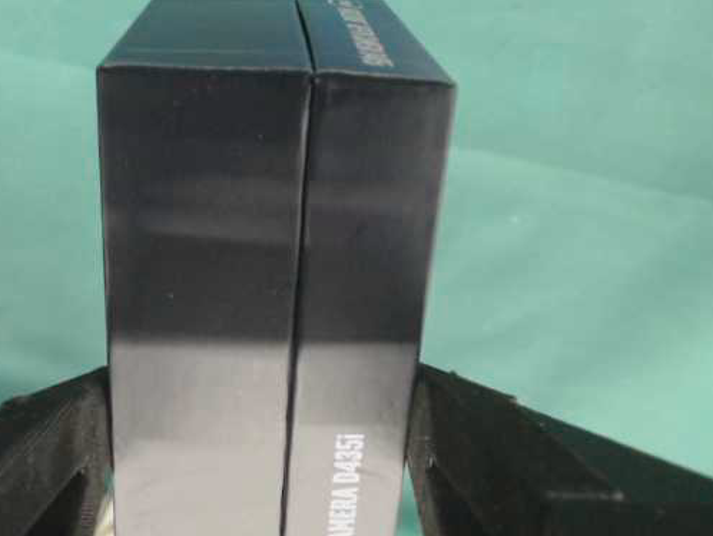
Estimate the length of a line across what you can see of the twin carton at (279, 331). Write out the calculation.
Physical size ≈ 4.4 cm
Endpoints: (108, 331), (421, 331)
Apparent size = 421 - 108 = 313 px
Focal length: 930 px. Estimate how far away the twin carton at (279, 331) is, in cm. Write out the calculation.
Depth = focal length · physical size / apparent size = 930 · 4.4 / 313 = 13.1 cm
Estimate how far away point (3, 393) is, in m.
0.529
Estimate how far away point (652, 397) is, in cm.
49.5
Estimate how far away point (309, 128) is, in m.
0.115
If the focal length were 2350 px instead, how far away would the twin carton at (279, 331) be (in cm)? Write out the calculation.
Depth = focal length · physical size / apparent size = 2350 · 4.4 / 313 = 33.0 cm
